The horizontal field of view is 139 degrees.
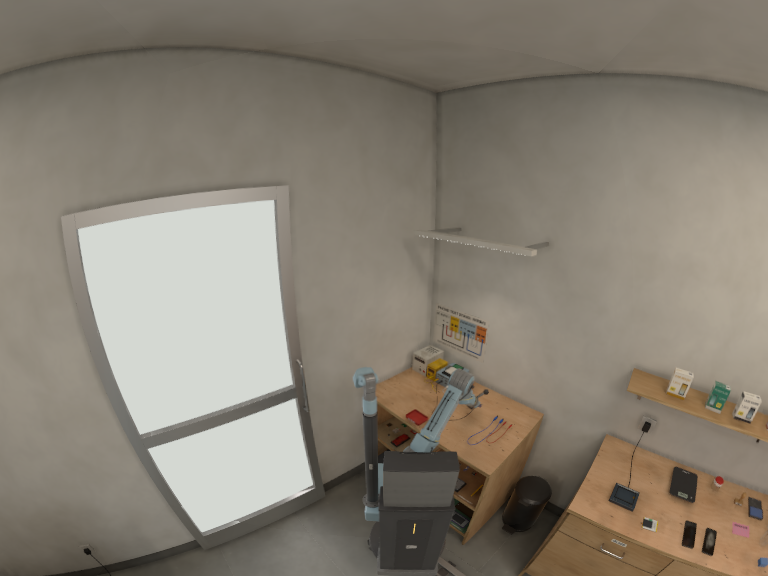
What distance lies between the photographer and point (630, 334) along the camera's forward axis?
47.74 inches

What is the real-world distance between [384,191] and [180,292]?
1171mm

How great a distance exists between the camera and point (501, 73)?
132.1cm

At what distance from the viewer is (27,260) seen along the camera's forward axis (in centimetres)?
64.0

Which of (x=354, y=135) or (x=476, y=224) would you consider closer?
(x=354, y=135)

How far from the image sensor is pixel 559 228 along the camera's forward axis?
1425 millimetres

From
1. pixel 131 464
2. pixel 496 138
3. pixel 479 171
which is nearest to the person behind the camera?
pixel 131 464

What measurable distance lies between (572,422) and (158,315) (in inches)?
85.94

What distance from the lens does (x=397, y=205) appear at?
1.804 m

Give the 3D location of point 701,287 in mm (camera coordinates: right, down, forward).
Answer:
(1403, -2, 899)

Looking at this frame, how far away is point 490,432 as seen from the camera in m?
1.554

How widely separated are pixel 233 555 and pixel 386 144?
8.843 feet

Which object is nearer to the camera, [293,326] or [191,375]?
[191,375]

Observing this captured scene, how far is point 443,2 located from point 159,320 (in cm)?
158.9

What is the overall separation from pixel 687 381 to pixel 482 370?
51.04 inches

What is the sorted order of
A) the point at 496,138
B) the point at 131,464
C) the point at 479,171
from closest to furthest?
the point at 131,464 < the point at 496,138 < the point at 479,171

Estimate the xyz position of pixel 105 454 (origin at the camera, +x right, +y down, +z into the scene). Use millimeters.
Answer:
(-1327, 794, 944)

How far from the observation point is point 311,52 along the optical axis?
1139 mm

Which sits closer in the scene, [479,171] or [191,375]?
[191,375]

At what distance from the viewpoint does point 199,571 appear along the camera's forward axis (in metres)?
1.158

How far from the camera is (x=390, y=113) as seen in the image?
1.603 m

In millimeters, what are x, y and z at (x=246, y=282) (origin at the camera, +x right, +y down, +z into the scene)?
(-608, -24, 1313)

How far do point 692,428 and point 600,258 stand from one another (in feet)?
3.444
